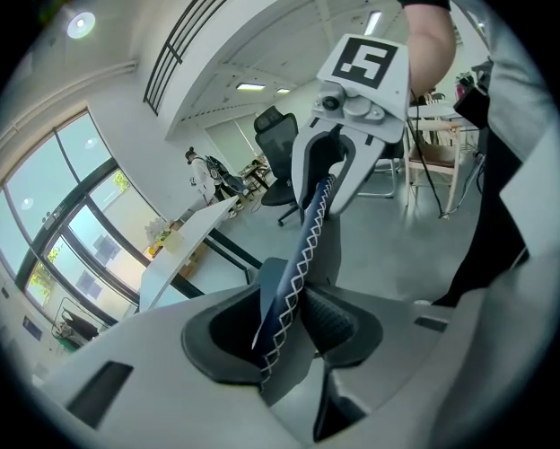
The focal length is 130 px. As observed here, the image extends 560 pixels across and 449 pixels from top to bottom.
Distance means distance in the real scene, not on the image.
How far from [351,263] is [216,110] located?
18.218 feet

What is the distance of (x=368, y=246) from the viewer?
3.083 feet

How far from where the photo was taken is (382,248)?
865 millimetres

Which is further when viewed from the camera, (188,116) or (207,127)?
(207,127)

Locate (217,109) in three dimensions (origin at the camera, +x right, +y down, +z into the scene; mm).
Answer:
(-2066, -3813, 3398)

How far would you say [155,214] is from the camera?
2.509 meters

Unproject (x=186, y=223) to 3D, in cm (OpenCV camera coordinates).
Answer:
(-80.5, -0.9, 102.7)

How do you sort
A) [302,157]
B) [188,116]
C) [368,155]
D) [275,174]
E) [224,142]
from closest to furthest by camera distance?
[368,155], [302,157], [275,174], [188,116], [224,142]

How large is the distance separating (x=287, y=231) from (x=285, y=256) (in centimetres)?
35.5

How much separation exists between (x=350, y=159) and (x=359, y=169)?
1.4 cm

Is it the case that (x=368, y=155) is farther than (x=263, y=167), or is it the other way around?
(x=263, y=167)

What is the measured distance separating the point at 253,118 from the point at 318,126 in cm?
684.3

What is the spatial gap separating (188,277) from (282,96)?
7.009 metres

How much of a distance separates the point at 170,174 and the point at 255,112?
4.882m

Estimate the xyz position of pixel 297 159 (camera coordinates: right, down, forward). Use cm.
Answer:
(2.1, -8.0, 15.5)

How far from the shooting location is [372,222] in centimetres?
105.7

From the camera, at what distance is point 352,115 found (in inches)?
4.02

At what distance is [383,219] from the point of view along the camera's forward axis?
1.012m

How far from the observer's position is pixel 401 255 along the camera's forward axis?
747 mm

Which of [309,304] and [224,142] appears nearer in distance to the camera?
[309,304]

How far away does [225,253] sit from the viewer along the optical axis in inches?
46.07

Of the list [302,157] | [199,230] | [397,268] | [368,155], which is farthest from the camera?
[397,268]

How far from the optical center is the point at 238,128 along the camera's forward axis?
442.7 centimetres
